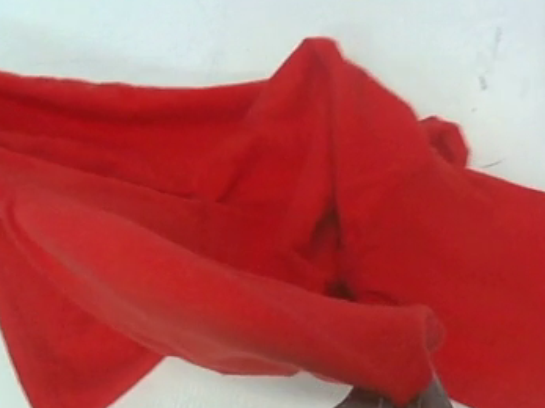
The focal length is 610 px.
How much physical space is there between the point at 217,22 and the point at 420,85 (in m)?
0.170

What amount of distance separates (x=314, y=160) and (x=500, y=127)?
0.439ft

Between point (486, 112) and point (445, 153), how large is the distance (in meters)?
0.048

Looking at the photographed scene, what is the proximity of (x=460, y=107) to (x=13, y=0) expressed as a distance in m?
0.382

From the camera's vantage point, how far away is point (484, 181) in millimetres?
426

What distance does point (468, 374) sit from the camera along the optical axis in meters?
0.382

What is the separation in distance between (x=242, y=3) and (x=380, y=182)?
19.8 cm

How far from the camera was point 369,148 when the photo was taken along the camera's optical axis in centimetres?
42.7

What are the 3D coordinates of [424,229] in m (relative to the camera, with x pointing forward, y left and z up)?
(0.416, -0.106, -0.017)

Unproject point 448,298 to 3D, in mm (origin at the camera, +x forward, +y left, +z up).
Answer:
(403, -120, -63)

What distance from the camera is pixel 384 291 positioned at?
0.401 meters

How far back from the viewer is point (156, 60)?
0.512 metres

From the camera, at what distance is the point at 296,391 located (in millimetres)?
395

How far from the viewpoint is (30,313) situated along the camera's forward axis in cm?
43.9

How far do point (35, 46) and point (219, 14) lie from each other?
0.503 feet

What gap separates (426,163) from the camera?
42.7 cm

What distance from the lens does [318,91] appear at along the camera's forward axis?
1.480 ft

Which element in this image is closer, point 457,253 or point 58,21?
point 457,253

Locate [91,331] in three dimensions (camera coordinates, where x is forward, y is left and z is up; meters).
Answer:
(0.436, 0.121, -0.088)
